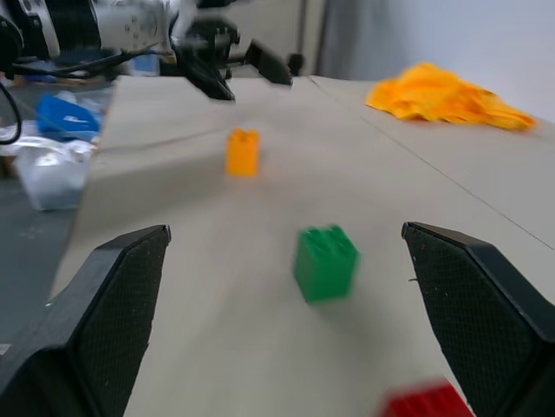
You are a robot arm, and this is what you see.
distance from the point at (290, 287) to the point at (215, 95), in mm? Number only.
220

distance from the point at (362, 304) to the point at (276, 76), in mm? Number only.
275

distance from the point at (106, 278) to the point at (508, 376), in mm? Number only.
77

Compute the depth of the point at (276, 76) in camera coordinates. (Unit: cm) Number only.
39.0

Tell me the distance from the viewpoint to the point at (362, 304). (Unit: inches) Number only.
8.9

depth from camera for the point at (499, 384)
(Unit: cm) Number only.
6.3

